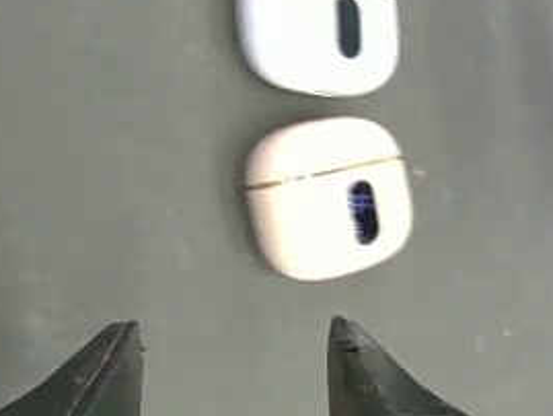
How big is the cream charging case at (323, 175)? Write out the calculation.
Physical size ≈ 4.3 cm
Endpoints: (310, 123), (348, 273)
Size in pixels = √((348 − 310)² + (273 − 123)²) = 155 px
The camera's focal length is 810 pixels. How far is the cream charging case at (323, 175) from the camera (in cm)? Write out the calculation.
Depth = focal length × physical size / size in pixels = 810 × 4.3 / 155 = 22.5 cm
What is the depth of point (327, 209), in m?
0.22
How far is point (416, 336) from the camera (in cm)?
27.1
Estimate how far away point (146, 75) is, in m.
0.22
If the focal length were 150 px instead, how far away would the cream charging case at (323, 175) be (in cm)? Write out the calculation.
Depth = focal length × physical size / size in pixels = 150 × 4.3 / 155 = 4.2 cm
